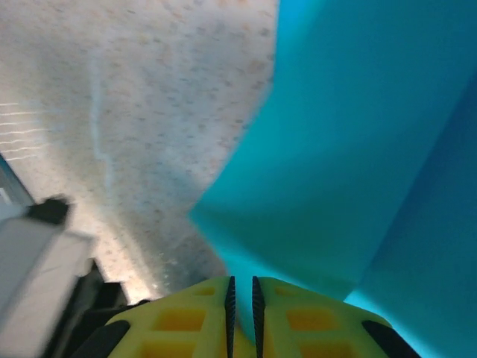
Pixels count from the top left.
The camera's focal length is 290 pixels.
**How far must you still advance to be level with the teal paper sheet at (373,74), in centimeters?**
0.7 cm.

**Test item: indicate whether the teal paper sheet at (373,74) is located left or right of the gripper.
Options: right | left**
right

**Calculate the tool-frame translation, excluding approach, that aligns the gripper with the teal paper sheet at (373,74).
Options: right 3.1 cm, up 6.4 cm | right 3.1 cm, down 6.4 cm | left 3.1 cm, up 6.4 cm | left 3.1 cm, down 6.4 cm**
right 3.1 cm, up 6.4 cm

